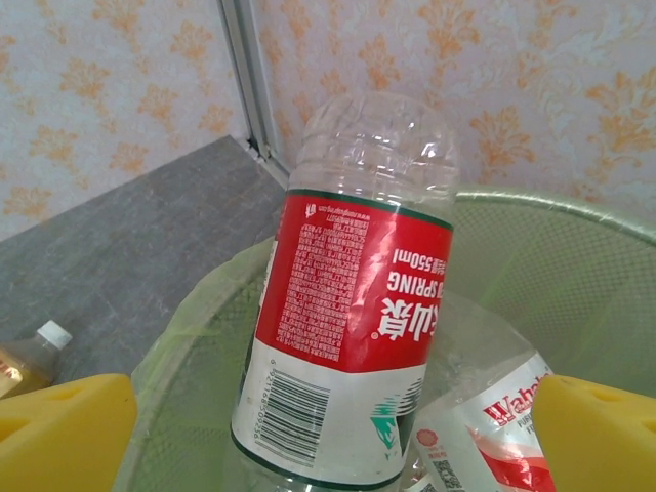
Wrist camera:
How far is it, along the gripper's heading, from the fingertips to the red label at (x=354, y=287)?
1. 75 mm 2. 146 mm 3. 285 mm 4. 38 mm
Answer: 4
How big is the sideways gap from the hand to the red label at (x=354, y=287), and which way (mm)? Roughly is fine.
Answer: right: 6 mm
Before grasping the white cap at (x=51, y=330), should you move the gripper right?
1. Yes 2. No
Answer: 2
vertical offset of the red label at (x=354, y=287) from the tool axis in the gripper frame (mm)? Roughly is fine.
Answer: up: 5 mm
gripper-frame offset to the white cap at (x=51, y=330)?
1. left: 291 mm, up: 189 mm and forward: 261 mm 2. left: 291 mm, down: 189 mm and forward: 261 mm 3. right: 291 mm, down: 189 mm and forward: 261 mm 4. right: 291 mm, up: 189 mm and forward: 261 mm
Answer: 2
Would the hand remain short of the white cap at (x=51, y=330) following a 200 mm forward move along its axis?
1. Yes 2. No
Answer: 1
